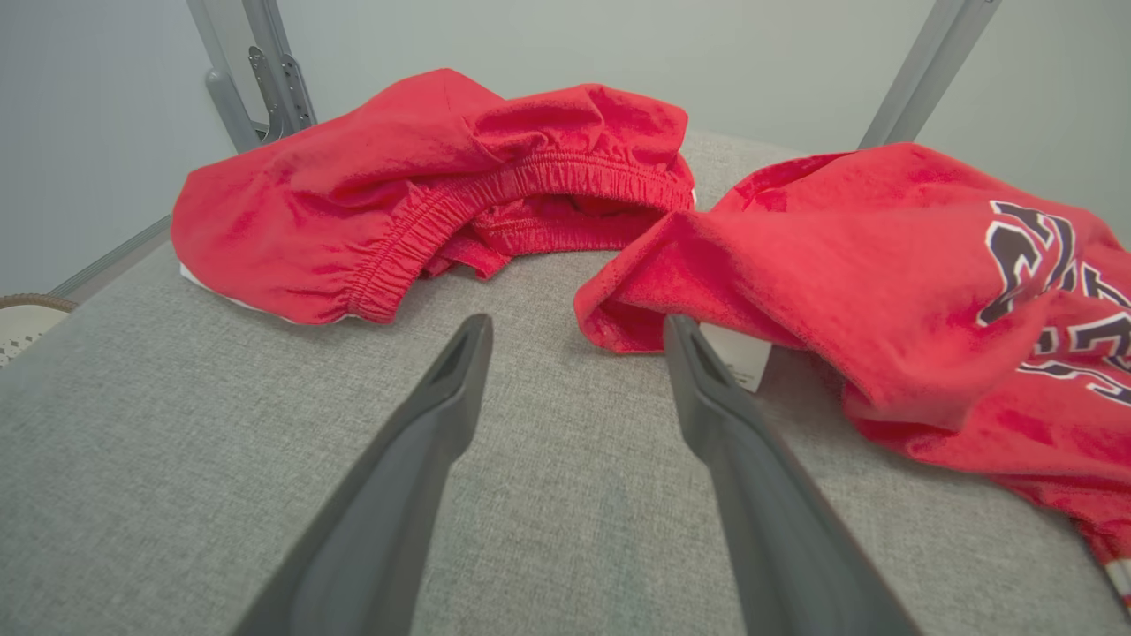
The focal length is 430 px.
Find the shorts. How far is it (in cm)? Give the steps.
Pixel: (424, 177)
Edge pixels: (185, 268), (682, 109)
Apparent size = √((682 − 185)² + (268 − 109)²) = 522 px
Physical size ≈ 24.7 cm
Depth = focal length × physical size / apparent size = 430 × 24.7 / 522 = 20.3 cm
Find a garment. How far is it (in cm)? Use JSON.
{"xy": [839, 291], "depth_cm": 13.6}
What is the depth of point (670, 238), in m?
0.158
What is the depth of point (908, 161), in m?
0.247
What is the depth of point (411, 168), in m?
0.178
